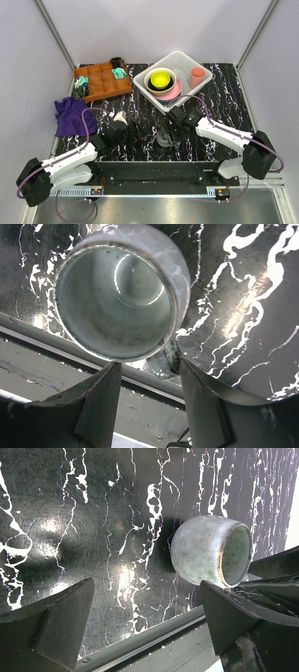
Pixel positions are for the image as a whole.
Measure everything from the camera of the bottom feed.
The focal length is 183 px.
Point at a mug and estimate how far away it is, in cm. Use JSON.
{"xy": [210, 555], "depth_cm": 20.0}
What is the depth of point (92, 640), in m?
0.214
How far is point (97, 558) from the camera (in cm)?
20.1
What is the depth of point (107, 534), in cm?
20.3
